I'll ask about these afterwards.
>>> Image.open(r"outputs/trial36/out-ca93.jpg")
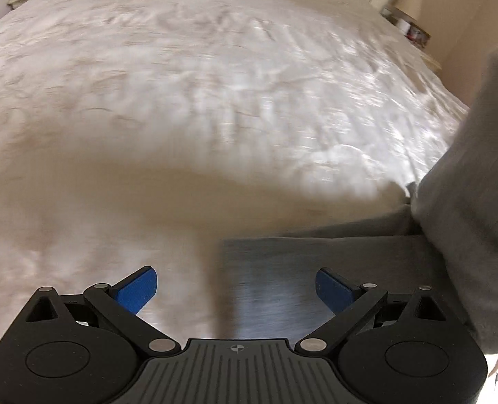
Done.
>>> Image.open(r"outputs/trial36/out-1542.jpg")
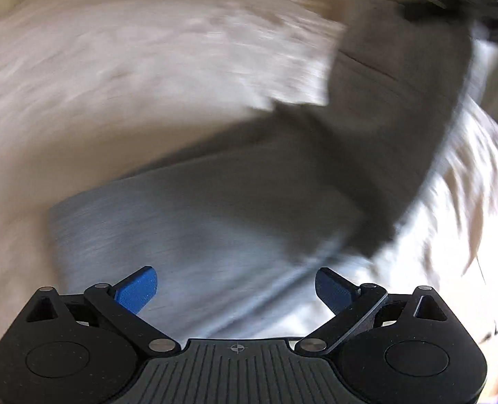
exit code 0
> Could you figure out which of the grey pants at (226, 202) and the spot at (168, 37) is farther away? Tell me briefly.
The spot at (168, 37) is the more distant one.
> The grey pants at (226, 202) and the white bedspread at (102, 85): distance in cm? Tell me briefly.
Around 29.6 cm, point to point.
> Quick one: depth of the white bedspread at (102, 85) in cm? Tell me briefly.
Somewhere near 33.8 cm.
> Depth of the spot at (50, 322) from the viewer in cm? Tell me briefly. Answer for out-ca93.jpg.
It's roughly 5.7 cm from the lens.
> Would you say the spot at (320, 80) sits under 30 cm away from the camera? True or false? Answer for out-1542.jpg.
false
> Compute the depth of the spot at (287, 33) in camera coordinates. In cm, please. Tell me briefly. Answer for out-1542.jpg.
About 60.9 cm.
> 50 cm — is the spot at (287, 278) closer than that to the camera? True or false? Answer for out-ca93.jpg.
true
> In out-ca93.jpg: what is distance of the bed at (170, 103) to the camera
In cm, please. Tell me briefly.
I'd estimate 28.7 cm.
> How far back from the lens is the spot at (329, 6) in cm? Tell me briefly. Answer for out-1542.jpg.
It's roughly 160.8 cm from the lens.
